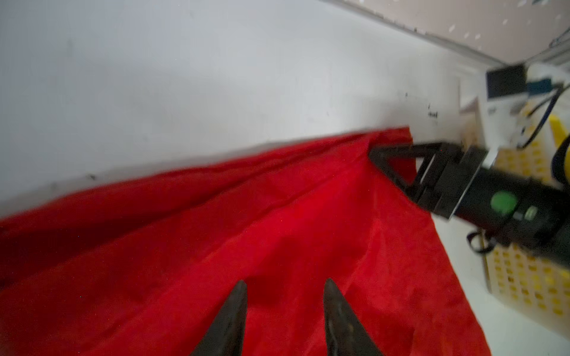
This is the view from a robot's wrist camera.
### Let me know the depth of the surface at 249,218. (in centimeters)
17.8

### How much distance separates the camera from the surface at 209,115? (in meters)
0.207

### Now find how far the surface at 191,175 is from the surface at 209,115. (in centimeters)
6.5

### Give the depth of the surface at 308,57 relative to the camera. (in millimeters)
264

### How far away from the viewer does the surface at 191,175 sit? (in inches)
7.1

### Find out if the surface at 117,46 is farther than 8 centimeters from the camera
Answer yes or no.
yes

